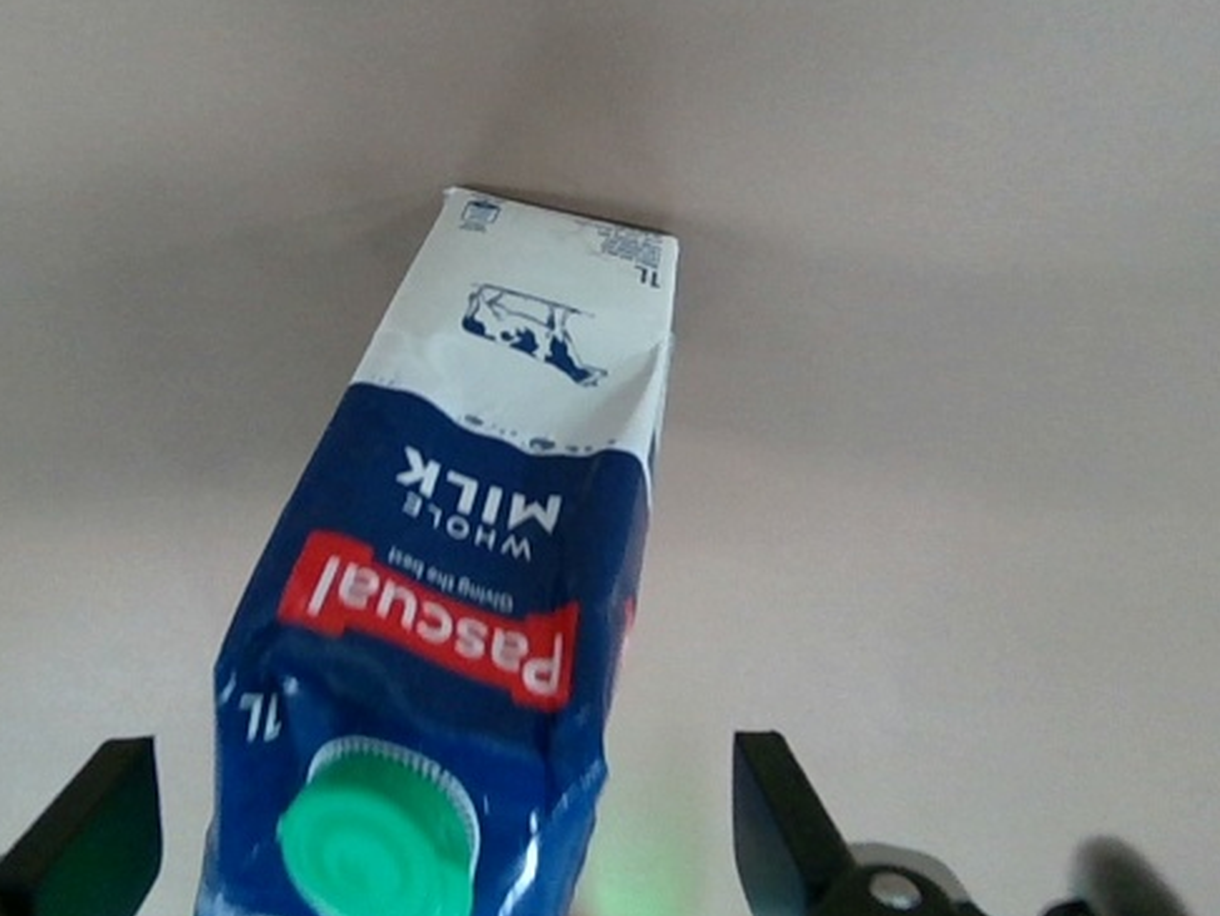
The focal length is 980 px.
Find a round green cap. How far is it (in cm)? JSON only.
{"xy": [380, 831], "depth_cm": 15.6}
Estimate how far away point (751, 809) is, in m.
0.136
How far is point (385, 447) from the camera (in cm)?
21.0
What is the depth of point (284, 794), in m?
0.165
